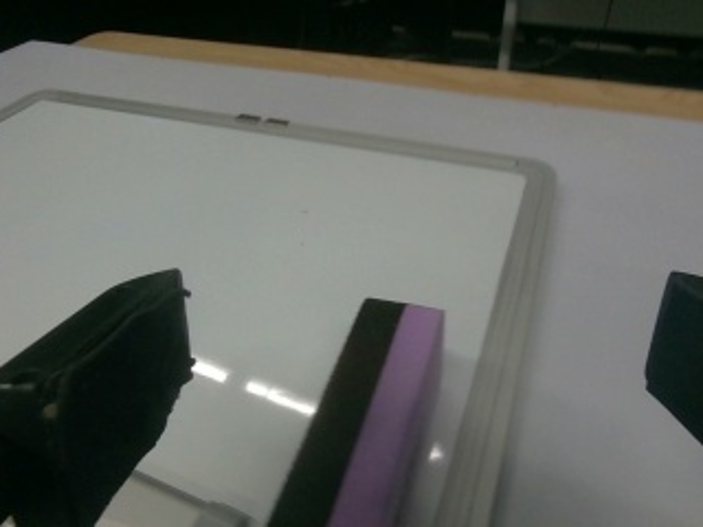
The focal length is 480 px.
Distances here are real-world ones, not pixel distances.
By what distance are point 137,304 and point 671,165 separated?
338 mm

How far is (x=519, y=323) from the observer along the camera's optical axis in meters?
0.213

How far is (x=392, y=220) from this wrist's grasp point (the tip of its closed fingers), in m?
0.164

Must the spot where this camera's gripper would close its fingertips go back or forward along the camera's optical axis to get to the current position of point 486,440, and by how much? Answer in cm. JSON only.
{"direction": "forward", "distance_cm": 6.4}

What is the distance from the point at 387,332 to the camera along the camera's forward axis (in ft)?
0.515

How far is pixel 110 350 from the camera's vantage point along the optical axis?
6.5 cm

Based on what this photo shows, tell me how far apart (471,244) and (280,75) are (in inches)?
11.35

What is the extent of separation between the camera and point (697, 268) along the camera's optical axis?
23.8cm

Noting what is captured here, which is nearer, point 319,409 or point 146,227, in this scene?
point 319,409

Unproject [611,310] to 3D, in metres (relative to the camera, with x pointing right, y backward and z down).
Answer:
(0.125, -0.224, 0.023)

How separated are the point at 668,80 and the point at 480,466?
1.648 m

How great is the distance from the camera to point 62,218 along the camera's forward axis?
300 millimetres

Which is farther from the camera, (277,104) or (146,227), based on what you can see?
(277,104)

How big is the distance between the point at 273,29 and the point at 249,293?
1.373m

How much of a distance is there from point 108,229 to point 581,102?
0.377m

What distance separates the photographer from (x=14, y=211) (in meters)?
0.310

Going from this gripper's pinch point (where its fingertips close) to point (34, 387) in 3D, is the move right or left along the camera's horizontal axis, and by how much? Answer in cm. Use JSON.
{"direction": "left", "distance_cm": 4.9}

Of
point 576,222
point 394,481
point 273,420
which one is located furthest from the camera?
point 576,222

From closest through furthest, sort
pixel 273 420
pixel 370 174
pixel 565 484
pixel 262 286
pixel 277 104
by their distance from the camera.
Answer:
pixel 565 484 → pixel 273 420 → pixel 262 286 → pixel 370 174 → pixel 277 104

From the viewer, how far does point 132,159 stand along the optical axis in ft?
1.127

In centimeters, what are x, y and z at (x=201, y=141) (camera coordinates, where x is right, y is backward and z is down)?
(-10.9, -35.1, -8.9)

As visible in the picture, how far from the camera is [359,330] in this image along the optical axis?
159 millimetres

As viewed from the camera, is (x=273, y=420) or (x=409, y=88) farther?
(x=409, y=88)

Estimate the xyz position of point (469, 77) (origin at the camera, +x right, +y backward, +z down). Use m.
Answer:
(0.112, -0.449, -0.177)

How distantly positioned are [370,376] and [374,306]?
2.9 cm

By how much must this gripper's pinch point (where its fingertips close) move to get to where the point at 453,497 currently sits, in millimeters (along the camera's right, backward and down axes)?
(22, -51, 74)

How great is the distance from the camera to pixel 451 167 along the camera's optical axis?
30.3 cm
